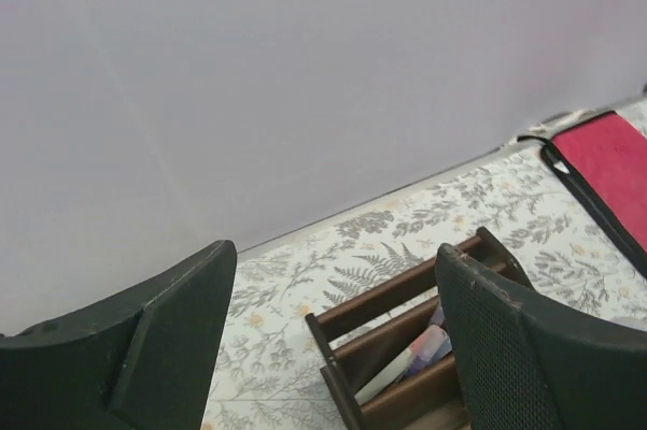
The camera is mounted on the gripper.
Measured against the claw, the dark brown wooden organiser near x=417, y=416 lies right.
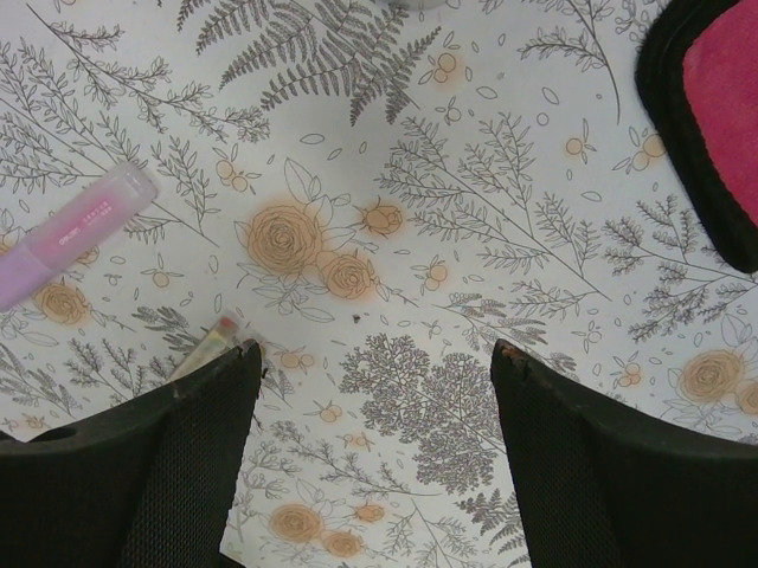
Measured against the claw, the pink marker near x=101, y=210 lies left.
